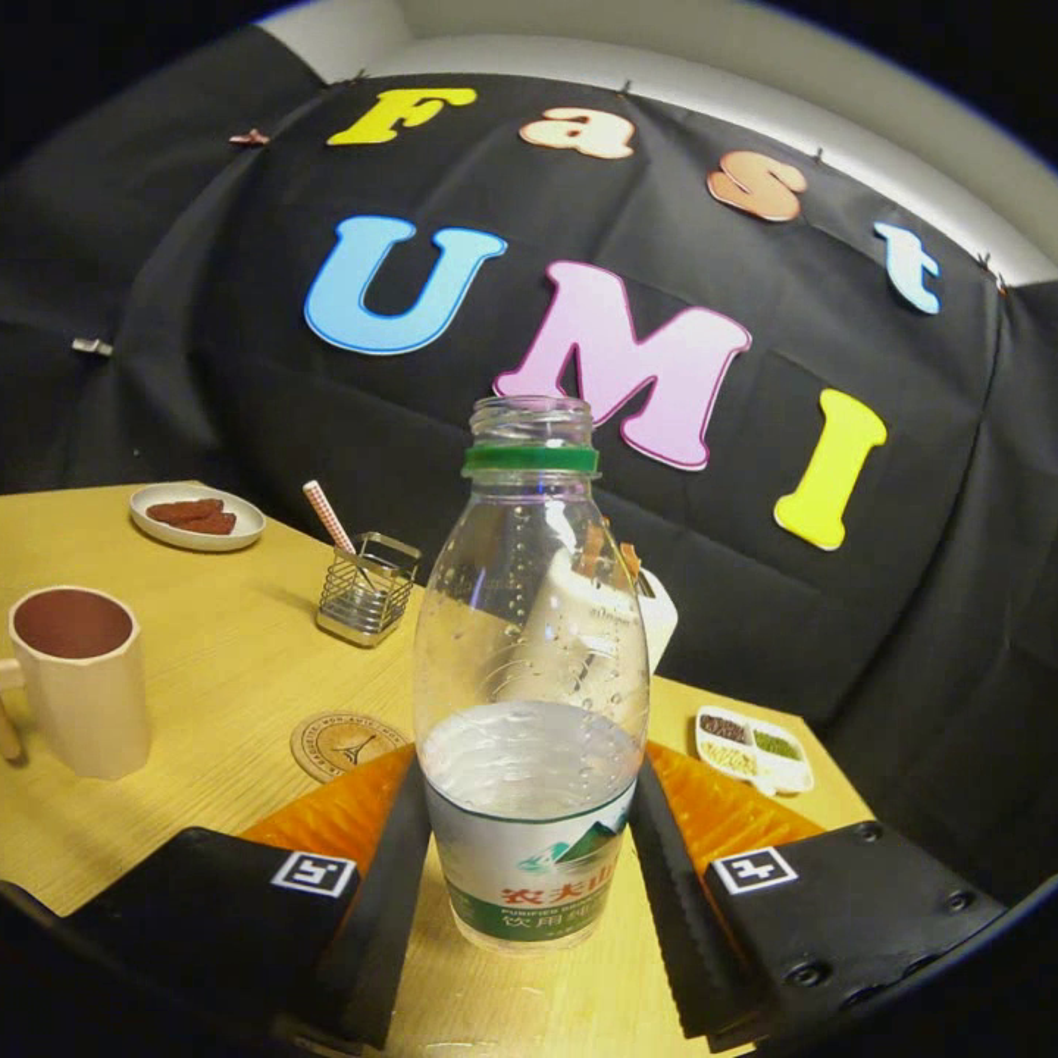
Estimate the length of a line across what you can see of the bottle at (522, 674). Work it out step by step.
Physical size ≈ 5.5 cm
Opposite edges: (415, 674), (648, 674)
Apparent size = 648 − 415 = 233 px
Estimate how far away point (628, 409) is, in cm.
66.9
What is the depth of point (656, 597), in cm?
40.1
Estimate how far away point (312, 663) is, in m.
0.38
